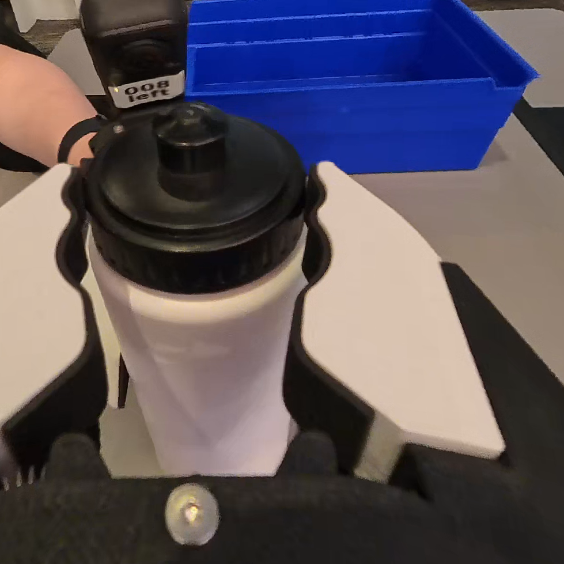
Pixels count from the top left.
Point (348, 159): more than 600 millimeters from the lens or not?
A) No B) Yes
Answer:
A
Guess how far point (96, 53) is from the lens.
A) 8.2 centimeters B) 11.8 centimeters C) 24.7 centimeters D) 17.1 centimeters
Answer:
D
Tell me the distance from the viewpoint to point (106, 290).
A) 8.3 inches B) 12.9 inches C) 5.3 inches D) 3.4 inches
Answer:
C
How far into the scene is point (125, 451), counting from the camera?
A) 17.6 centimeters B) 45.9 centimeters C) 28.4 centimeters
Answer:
C
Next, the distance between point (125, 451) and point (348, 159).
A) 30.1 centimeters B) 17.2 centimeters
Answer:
A
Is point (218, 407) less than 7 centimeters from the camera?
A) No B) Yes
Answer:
A
